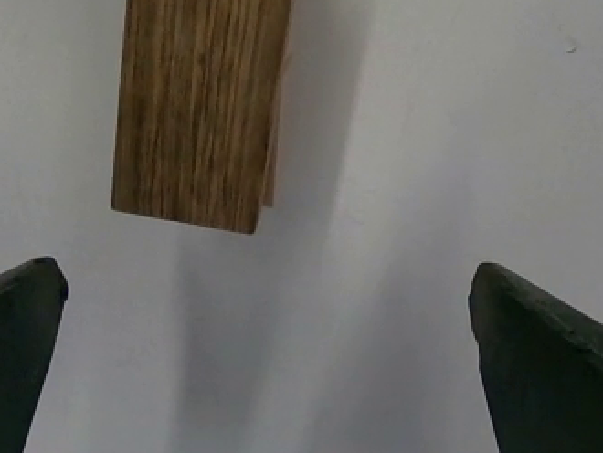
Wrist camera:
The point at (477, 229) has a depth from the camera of 8.0 inches.
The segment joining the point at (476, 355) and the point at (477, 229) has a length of 1.6 inches.
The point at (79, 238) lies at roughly 8.3 inches from the camera.
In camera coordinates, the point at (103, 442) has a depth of 9.5 inches.
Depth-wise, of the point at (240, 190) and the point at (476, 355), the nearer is the point at (240, 190).
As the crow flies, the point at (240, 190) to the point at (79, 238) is 3.6 inches.
